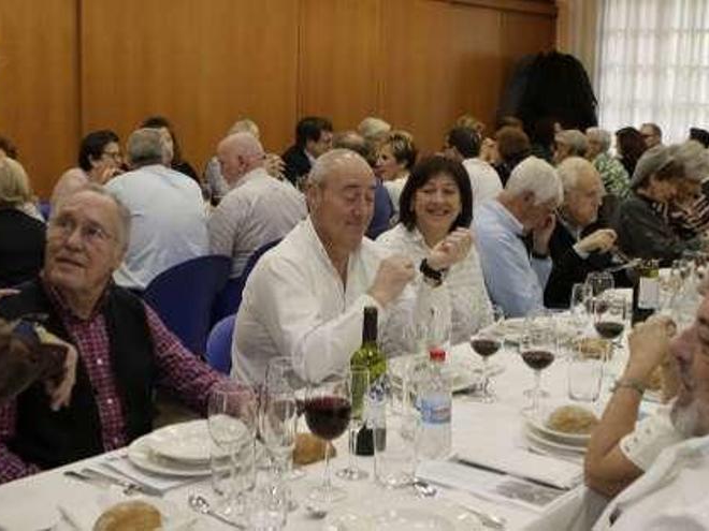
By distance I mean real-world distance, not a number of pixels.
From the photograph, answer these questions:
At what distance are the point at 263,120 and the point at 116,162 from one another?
305cm

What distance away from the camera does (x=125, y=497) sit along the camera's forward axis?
1991 millimetres

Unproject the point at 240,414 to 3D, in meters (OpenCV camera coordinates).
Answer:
(-0.22, 0.29, 1.98)

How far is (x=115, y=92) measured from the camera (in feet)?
28.5

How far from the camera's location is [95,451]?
8.51 ft

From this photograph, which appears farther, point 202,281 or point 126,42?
point 126,42

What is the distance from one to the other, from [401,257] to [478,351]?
401 mm

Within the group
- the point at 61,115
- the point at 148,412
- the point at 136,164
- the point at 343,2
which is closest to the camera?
the point at 148,412

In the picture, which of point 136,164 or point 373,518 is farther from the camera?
point 136,164

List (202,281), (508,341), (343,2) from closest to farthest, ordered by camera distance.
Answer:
(508,341) → (202,281) → (343,2)

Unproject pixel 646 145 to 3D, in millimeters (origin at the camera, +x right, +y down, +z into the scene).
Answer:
(2766, -1141, 9679)

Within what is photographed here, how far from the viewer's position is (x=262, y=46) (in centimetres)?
972

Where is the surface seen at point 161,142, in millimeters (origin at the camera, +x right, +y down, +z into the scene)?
(-1085, -695, 5801)

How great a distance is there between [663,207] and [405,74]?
19.0ft

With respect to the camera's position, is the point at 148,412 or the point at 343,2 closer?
the point at 148,412

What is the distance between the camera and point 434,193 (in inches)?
158

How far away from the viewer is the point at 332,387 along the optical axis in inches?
84.6

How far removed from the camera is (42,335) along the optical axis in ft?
7.37

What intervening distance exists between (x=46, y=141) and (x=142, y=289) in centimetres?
334

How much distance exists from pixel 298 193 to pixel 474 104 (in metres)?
6.79

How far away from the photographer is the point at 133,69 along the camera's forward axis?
879 cm

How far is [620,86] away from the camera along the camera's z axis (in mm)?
12800

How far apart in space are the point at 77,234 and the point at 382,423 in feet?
3.22
